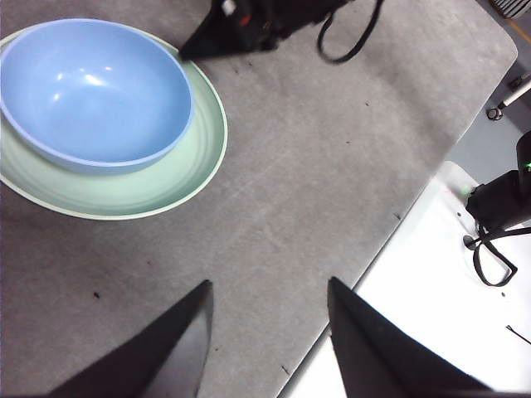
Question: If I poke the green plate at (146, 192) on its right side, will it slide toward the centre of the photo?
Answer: No.

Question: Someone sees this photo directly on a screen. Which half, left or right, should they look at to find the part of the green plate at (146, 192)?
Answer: Left.

